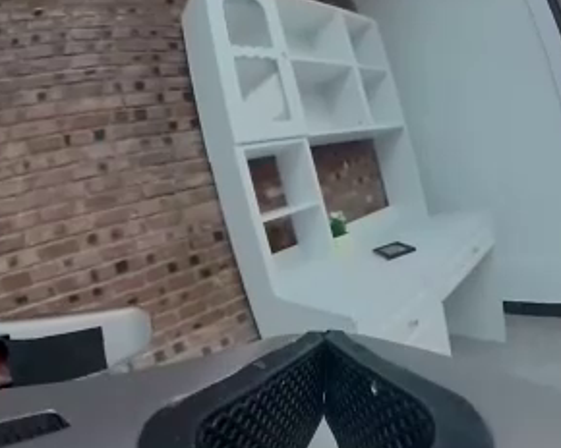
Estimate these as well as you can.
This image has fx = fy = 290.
[request] Nearer to camera: the spot at pixel column 500, row 226, or the spot at pixel column 312, row 4? Reply in plain English.
[reply] The spot at pixel column 312, row 4, by the look of it.
[request] Who's farther from the camera here, the spot at pixel column 99, row 145 or the spot at pixel column 418, row 336? Answer in a sentence.
[reply] That's the spot at pixel column 99, row 145.
[request] Is the spot at pixel column 507, row 99 at less than 2 m from the camera? Write 1 for yes and 0 for no.
[reply] 1
[request] Which object, the spot at pixel column 91, row 188 or the spot at pixel column 451, row 402, has more distance to the camera? Answer in a sentence.
[reply] The farther one is the spot at pixel column 91, row 188.
[request] How far from the spot at pixel column 500, row 226 is the spot at pixel column 99, row 145? Answer in a sentence.
[reply] It's about 1.903 m.
